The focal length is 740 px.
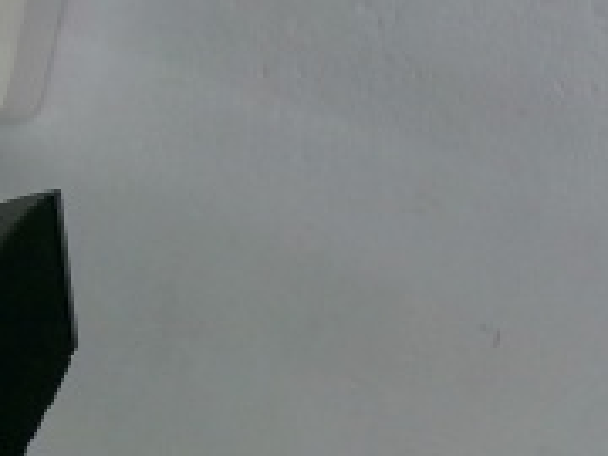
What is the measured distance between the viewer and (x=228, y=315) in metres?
0.25

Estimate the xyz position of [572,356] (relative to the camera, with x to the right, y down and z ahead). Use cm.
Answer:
(9.1, 4.3, 25.4)

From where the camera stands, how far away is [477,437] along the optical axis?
25.9 centimetres

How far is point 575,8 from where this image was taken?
237mm

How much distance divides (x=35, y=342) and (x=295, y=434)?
0.593 feet

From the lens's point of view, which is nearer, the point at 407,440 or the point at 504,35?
the point at 504,35

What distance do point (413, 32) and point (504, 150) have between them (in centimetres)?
4.9

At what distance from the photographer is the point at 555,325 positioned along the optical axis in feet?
0.83

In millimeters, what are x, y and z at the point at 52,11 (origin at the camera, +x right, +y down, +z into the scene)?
(-81, -70, 230)

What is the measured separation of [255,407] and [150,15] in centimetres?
13.8

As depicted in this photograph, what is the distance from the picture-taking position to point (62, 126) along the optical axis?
0.24 m

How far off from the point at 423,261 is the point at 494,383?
0.160 ft

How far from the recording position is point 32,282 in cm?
9.0

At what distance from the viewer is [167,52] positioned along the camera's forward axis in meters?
0.24

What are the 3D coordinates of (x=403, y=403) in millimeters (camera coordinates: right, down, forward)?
(34, 60, 257)

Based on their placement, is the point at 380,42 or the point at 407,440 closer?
the point at 380,42

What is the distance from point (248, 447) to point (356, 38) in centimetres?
14.5

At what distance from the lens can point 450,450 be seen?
260mm

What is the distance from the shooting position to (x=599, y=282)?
250 mm

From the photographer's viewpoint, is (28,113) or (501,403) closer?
(28,113)
